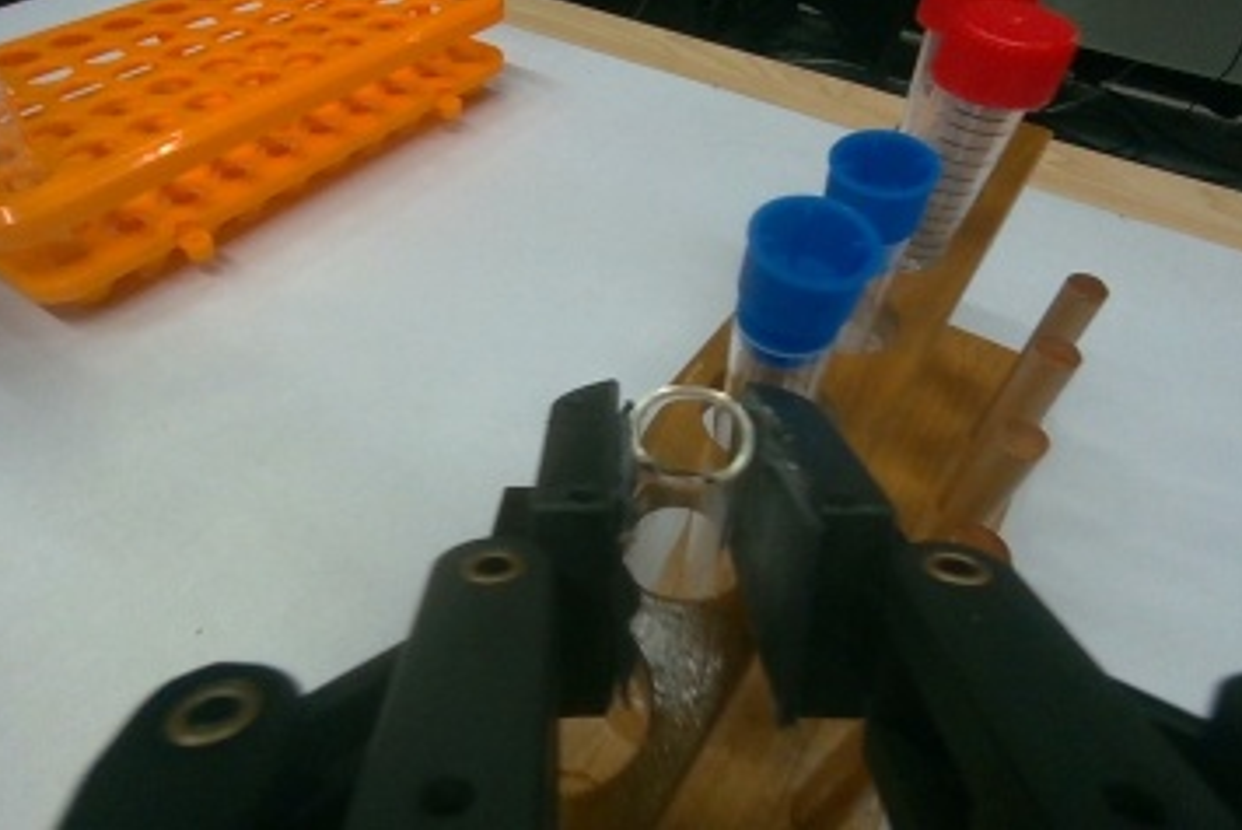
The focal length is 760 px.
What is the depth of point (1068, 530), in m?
0.214
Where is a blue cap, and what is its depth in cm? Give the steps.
Location: (813, 257)
Endpoints: (742, 264), (862, 287)
Apparent size = √((862 − 742)² + (287 − 264)²) = 122 px
True size ≈ 1.4 cm
Depth = focal length × true size ÷ apparent size = 760 × 1.4 ÷ 122 = 8.7 cm
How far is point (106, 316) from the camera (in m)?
0.267
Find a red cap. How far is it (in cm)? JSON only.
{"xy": [1009, 43], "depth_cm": 12.2}
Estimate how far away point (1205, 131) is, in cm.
163.3
